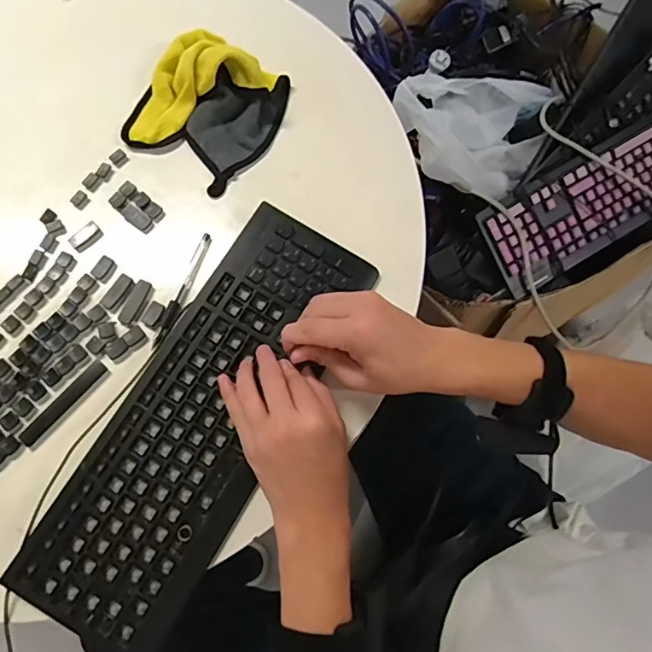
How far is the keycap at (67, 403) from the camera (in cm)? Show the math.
Edges: (22, 443), (103, 364)
Real span ≈ 11.1 cm
Span in pixels = √((103 - 22)² + (443 - 364)²) = 113 px
Focal length ≈ 490 px
Depth = focal length · real span / span in pixels = 490 · 11.1 / 113 = 48.1 cm
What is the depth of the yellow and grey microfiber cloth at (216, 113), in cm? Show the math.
Edges: (284, 74), (211, 198)
Real span ≈ 15.9 cm
Span in pixels = √((284 - 211)² + (198 - 74)²) = 144 px
Depth = focal length · real span / span in pixels = 490 · 15.9 / 144 = 54.1 cm
